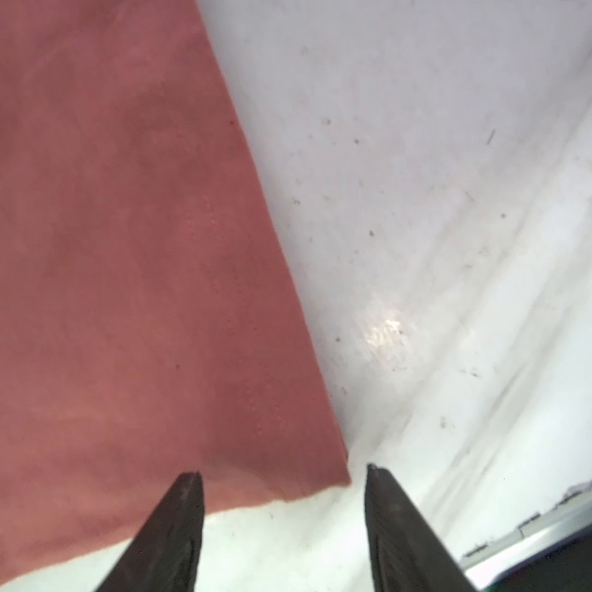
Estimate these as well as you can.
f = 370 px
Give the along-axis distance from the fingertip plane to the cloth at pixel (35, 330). ~30mm
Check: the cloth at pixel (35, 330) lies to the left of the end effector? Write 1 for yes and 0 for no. 1
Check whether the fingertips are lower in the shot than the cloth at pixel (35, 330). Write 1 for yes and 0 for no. 1
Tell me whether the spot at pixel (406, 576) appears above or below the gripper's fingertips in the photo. below
